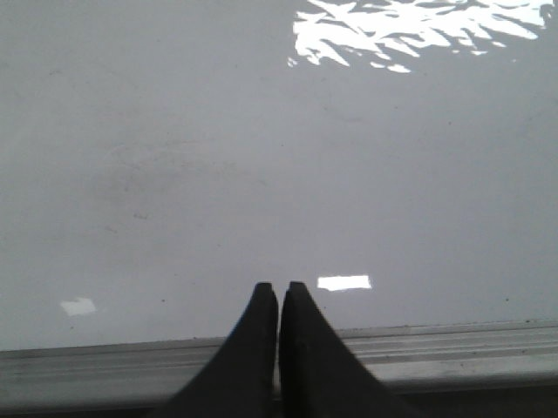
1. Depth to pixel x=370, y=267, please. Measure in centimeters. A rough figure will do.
Approximately 16 cm
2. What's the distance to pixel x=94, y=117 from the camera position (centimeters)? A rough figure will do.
Approximately 17 cm
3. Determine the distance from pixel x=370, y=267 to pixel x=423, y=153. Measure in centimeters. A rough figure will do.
Approximately 5 cm
